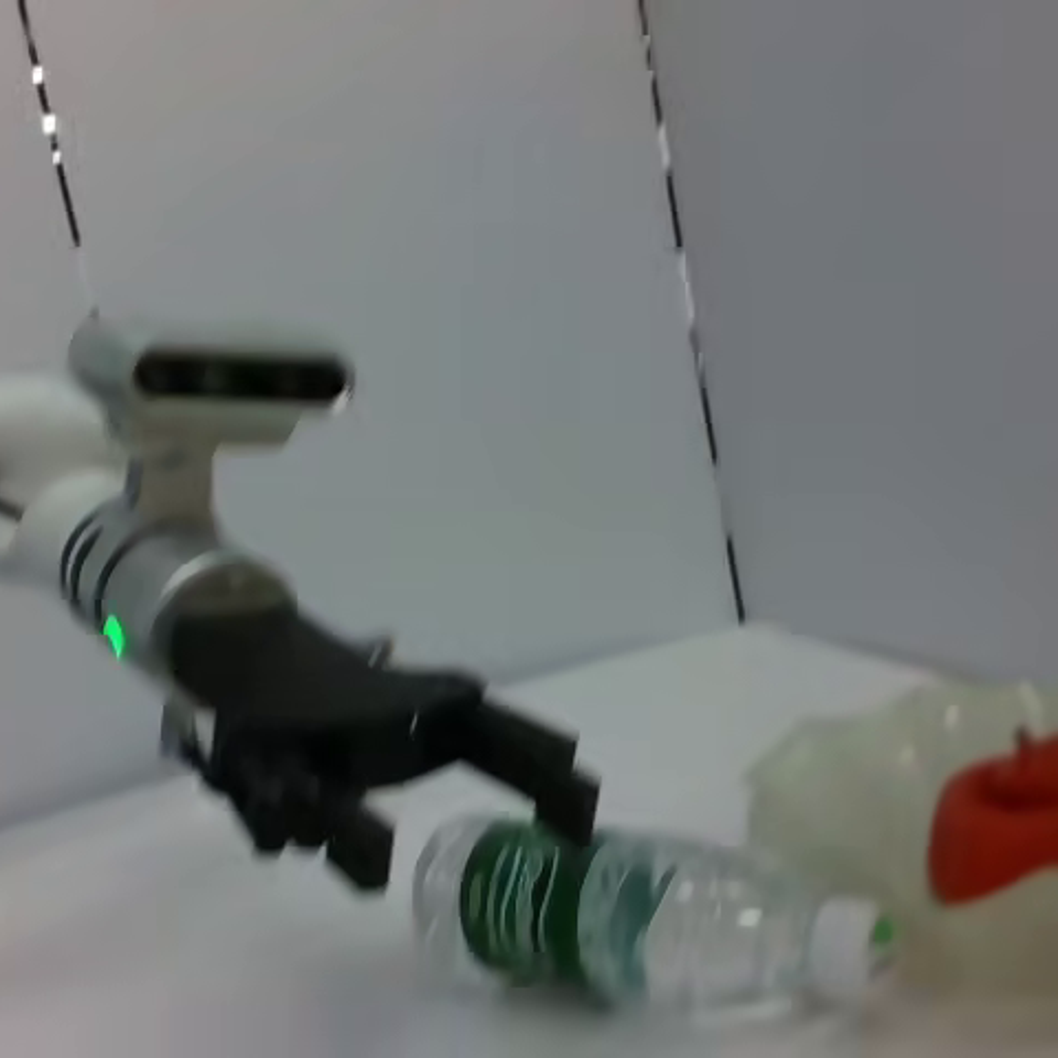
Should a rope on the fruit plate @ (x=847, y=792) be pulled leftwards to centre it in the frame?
yes
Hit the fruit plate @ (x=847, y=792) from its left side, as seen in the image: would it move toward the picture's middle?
no
